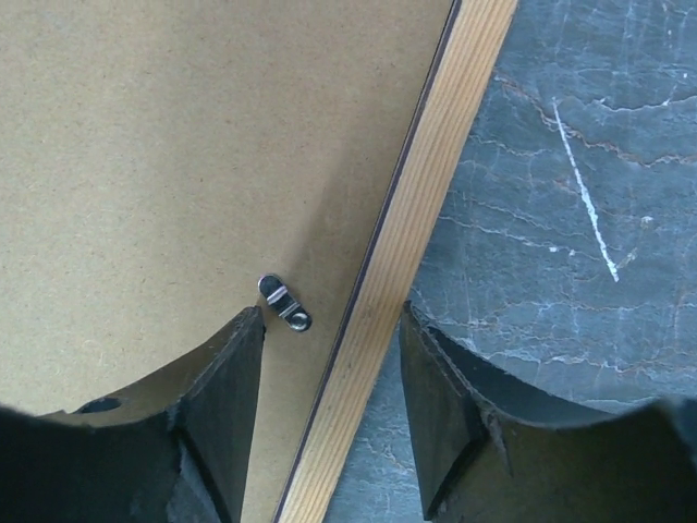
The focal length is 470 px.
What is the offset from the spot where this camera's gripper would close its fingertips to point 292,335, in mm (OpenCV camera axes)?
(-14, 8, 12)

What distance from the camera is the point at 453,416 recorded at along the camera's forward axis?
3.09 inches

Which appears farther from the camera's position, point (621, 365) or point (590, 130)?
point (621, 365)

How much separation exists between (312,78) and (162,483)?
0.121 metres

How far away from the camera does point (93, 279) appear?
15.3 centimetres

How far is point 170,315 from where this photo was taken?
0.159m

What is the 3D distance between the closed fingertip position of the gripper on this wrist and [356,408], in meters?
0.033

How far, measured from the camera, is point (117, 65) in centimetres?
13.9

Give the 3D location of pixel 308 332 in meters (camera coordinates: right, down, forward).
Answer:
(-0.014, 0.024, 0.162)

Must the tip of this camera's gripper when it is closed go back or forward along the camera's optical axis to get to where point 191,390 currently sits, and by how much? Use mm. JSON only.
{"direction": "back", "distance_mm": 69}

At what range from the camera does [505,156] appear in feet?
0.522

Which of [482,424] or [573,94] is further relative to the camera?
[573,94]

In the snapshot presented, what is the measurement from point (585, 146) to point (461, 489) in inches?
5.13

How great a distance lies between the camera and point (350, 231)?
0.157 metres

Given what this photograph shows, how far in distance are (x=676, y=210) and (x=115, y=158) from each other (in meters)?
0.191

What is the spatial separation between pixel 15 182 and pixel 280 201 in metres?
0.084

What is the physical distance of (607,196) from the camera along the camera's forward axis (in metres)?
0.165

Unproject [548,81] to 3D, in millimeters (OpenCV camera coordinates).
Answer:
(65, -59, 155)

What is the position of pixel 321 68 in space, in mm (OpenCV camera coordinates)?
(-8, -60, 145)

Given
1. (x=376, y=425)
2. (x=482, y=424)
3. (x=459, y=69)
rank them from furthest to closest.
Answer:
(x=376, y=425)
(x=459, y=69)
(x=482, y=424)

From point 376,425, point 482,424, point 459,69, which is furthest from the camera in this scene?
point 376,425

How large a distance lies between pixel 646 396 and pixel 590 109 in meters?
0.112

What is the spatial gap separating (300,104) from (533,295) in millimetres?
105

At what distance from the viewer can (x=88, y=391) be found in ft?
0.528

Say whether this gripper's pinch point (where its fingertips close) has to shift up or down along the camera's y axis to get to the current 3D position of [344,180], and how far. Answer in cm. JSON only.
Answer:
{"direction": "up", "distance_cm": 4.4}

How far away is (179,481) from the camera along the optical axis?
0.215 ft
